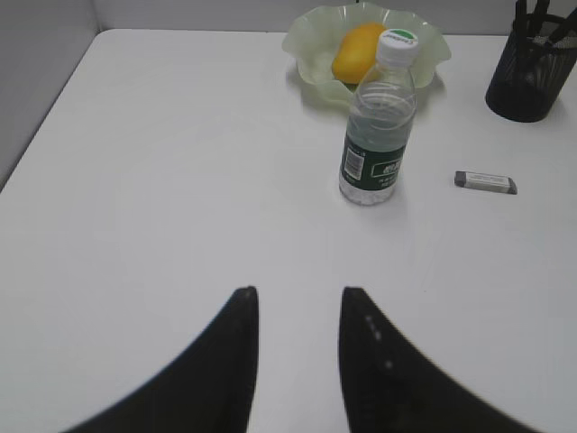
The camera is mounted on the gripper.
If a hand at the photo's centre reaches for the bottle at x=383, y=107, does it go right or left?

Right

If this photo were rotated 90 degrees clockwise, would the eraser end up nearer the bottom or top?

Bottom

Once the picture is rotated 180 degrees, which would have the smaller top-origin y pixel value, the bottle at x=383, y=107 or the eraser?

The eraser

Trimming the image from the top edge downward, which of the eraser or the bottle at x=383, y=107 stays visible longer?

The eraser

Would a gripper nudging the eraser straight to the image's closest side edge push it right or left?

Right

